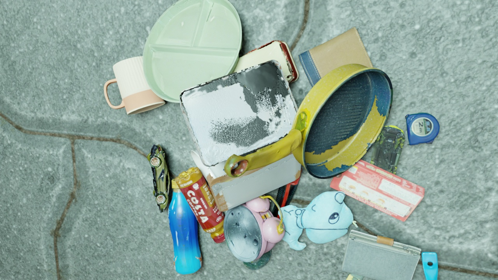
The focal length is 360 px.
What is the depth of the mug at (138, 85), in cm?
76.8
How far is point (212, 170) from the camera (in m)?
0.717
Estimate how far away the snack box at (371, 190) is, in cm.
67.1
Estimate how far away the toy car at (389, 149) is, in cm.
66.1
